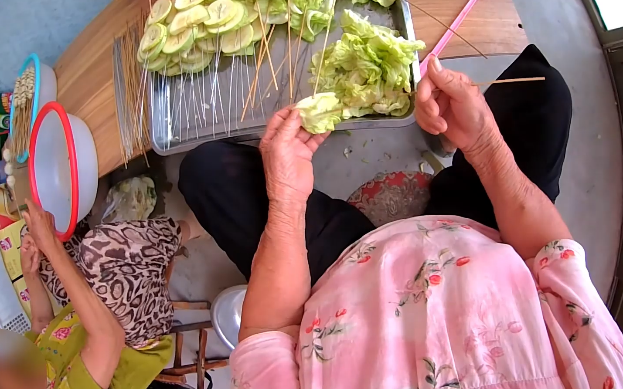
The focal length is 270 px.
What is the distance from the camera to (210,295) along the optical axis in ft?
3.000

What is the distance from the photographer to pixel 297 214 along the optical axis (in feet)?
1.104

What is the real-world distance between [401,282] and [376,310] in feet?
0.140

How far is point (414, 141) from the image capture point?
0.690 metres

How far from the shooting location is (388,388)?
0.516ft

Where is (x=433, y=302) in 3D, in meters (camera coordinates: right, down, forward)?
(0.106, 0.094, 0.204)

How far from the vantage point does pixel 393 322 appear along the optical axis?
21.0 cm

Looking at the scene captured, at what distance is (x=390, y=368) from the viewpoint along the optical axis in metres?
0.172

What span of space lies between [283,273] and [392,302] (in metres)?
0.141

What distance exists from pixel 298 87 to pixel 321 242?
268 millimetres

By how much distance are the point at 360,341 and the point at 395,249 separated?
0.398 ft

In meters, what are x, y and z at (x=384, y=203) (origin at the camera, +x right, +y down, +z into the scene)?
(0.123, 0.015, 0.443)

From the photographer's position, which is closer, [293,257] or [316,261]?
[293,257]

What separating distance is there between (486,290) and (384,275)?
10.8 cm

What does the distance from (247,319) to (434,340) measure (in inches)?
9.15

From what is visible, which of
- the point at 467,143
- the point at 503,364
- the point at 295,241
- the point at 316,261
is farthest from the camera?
the point at 316,261

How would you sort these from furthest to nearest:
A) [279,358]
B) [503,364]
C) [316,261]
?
[316,261] > [279,358] > [503,364]

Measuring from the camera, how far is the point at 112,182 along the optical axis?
0.876 meters

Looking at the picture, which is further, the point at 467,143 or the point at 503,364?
the point at 467,143

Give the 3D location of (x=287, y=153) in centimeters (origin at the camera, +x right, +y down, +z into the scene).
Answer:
(-2.9, -4.9, 32.1)

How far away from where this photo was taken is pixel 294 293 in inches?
12.52

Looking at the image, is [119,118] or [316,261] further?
[119,118]

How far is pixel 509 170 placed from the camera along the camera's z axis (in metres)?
0.248
